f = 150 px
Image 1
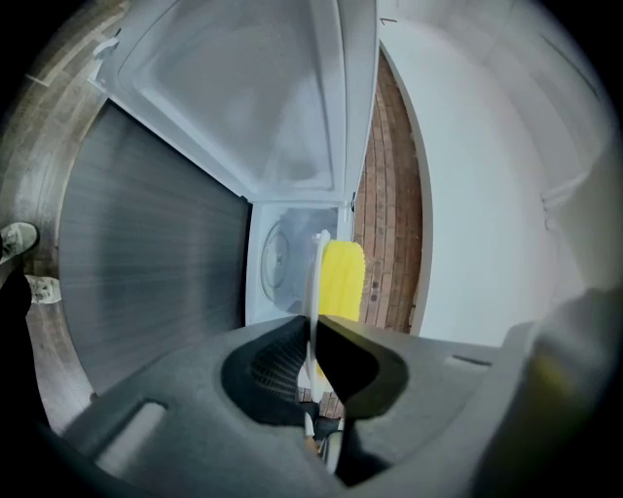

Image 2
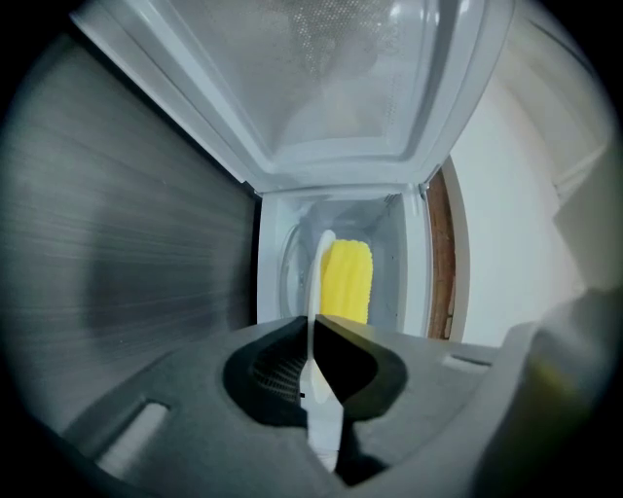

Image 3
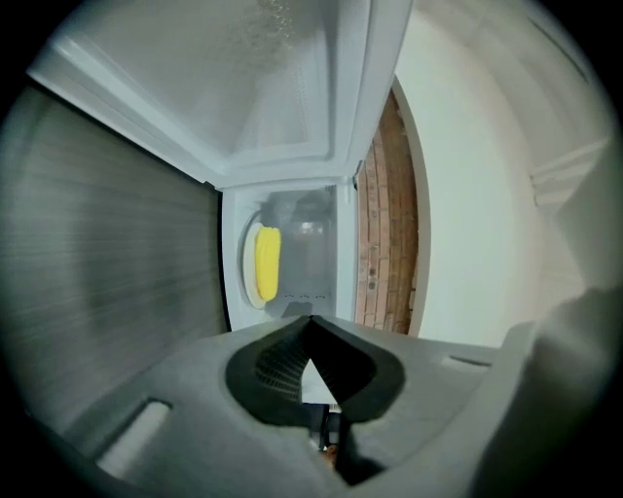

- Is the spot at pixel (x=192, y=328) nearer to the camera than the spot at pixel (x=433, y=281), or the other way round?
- the spot at pixel (x=192, y=328)
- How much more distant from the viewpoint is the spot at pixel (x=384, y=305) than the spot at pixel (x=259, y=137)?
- 55.9 cm
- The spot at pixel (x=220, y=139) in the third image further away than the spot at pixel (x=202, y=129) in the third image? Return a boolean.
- true
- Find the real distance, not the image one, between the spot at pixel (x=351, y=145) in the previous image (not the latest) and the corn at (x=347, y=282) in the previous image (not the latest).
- 13.7 cm
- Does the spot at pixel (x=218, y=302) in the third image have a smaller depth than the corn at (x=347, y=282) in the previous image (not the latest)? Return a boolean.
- false
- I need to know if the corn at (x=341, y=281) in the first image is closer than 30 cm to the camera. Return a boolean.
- true
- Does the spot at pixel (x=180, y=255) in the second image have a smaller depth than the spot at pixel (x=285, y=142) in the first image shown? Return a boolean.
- true
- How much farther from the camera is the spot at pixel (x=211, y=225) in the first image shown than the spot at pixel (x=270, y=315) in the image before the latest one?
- 4.2 cm
